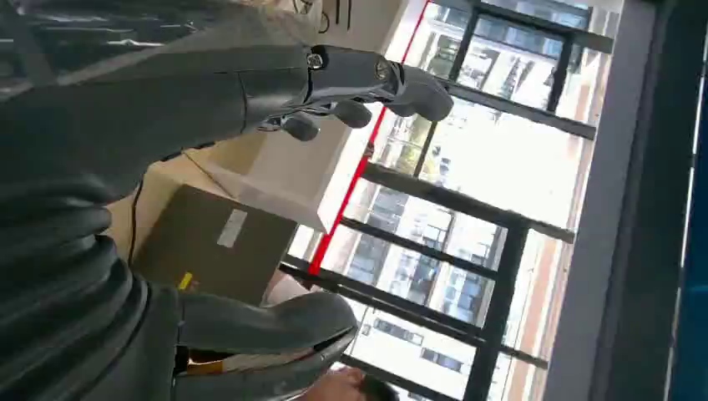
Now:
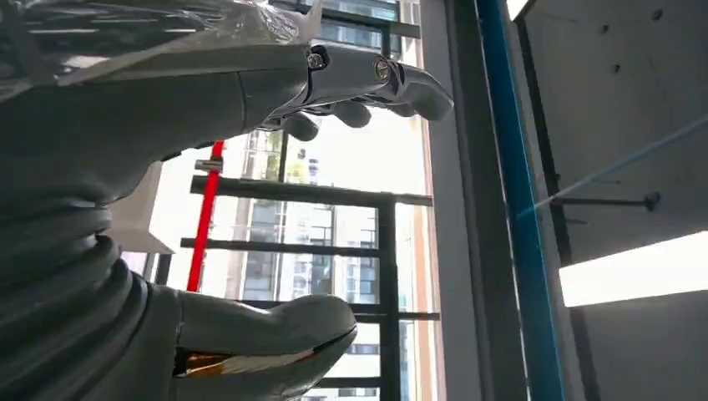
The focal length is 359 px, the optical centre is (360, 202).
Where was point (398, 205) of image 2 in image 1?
[531, 231]
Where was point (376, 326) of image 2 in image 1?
[473, 349]
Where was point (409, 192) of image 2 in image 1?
[547, 221]
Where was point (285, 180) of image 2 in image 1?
[419, 176]
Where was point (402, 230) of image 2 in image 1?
[527, 259]
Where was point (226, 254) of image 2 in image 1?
[346, 230]
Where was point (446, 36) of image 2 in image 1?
[646, 54]
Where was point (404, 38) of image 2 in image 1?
[588, 50]
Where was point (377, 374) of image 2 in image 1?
[461, 398]
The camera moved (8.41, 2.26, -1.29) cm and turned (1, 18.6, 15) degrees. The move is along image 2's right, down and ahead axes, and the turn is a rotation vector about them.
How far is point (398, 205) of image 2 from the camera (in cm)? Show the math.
Match in image 1: (531, 231)
Lens distortion: small
Without the rotation = (531, 231) rotated by (-1, -18.6, -15) degrees = (407, 208)
Shift in x = 407 - 398 = 9 px, too small to triangulate
Estimated depth ≈ 304.5 cm
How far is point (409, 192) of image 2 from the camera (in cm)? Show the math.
Match in image 1: (547, 221)
Lens distortion: small
Without the rotation = (547, 221) rotated by (-1, -18.6, -15) degrees = (417, 195)
Shift in x = 417 - 409 = 8 px, too small to triangulate
Estimated depth ≈ 306.9 cm
